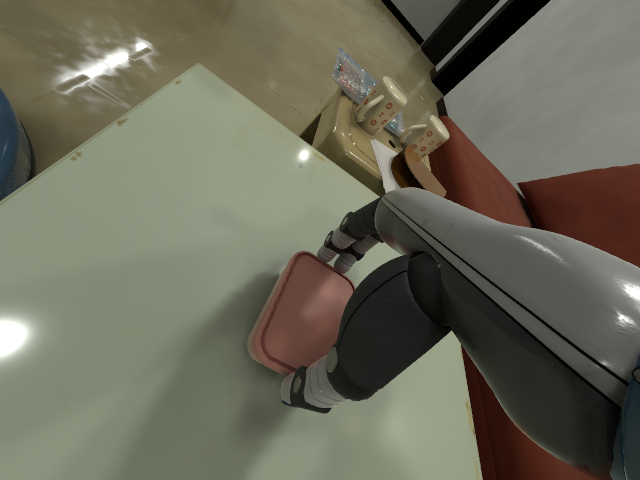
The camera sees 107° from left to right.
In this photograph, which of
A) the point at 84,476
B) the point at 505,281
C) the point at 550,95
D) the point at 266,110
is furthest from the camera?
the point at 550,95

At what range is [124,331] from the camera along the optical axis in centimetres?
18.3

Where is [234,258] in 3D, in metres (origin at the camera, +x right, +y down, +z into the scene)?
(-0.093, 0.020, 0.257)

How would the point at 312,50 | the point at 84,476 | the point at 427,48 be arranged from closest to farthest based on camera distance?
the point at 84,476
the point at 312,50
the point at 427,48

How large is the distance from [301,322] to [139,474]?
0.145 metres

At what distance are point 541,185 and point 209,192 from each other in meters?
1.426

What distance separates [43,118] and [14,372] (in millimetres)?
757

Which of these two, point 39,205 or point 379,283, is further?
point 39,205

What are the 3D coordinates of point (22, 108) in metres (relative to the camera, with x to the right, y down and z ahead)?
(-0.712, -0.315, 0.564)

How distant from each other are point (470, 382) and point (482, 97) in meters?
3.083

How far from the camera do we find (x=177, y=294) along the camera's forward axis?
0.213m

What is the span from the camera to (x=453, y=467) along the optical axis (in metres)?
0.308

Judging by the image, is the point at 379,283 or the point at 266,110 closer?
the point at 379,283

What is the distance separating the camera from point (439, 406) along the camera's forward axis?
0.339 metres

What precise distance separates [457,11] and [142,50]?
5518mm

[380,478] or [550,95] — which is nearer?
[380,478]

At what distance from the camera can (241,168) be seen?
1.031 feet

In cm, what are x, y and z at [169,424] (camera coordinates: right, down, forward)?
(-11.2, 13.7, 17.6)

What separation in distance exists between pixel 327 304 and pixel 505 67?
3.467 m

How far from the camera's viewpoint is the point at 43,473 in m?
0.138

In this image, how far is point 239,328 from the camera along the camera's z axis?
231 mm

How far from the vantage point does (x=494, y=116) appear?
2219mm

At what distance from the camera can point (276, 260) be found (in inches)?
11.26
